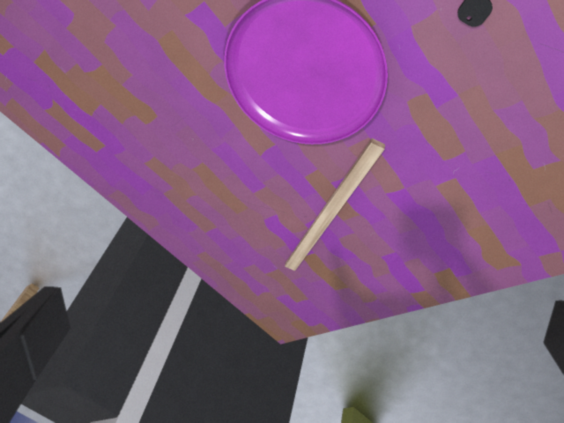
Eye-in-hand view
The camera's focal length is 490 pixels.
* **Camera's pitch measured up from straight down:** 46°
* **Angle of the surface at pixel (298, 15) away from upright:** 90°
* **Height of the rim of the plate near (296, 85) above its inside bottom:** 10 mm
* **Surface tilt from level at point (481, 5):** 0°
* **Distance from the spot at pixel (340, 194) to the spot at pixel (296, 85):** 135 mm
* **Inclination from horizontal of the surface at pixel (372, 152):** 1°
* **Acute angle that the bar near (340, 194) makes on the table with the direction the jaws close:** 67°
